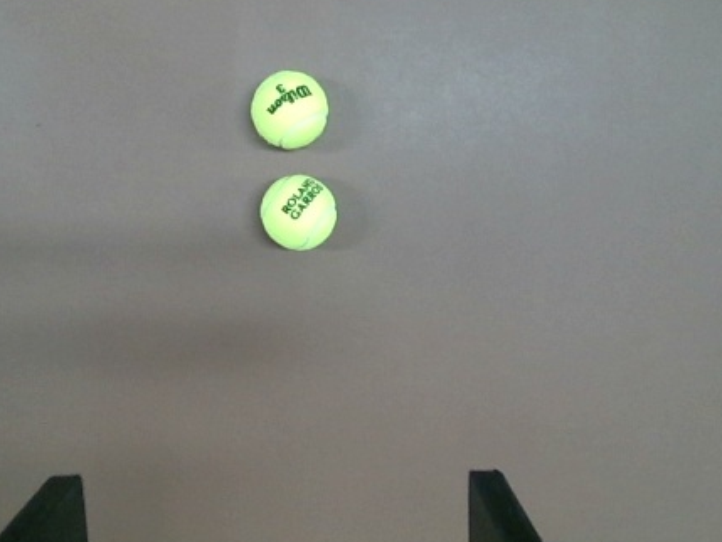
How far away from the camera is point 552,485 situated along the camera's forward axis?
2.266ft

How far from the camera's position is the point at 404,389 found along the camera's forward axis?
66.5 centimetres

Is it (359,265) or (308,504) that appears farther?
(308,504)

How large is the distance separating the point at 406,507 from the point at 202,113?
0.449 metres

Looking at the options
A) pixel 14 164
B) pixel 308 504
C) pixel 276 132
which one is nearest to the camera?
pixel 276 132

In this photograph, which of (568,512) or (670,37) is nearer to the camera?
(670,37)

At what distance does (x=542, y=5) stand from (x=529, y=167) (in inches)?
5.83

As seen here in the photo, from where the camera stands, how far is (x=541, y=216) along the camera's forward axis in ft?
2.089

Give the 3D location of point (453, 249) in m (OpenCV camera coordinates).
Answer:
(0.089, -0.021, 0.639)

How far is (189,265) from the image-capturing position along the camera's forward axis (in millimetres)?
631

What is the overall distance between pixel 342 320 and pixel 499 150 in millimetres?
223

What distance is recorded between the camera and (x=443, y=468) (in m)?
0.683

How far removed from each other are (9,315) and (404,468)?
430mm

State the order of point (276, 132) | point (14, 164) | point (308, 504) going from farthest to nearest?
point (308, 504) → point (14, 164) → point (276, 132)

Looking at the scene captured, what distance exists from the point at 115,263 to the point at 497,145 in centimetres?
38.7

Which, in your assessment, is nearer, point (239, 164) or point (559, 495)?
point (239, 164)

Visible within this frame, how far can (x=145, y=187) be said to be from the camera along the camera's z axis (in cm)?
61.4

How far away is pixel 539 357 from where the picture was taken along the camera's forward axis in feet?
2.177

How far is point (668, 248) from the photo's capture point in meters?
0.648

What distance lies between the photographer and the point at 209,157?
0.612 m

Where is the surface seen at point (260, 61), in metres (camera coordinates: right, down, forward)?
(-0.095, -0.197, 0.598)

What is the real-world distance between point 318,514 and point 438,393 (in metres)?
0.181

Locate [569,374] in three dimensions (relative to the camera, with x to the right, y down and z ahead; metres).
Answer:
(0.207, 0.103, 0.668)
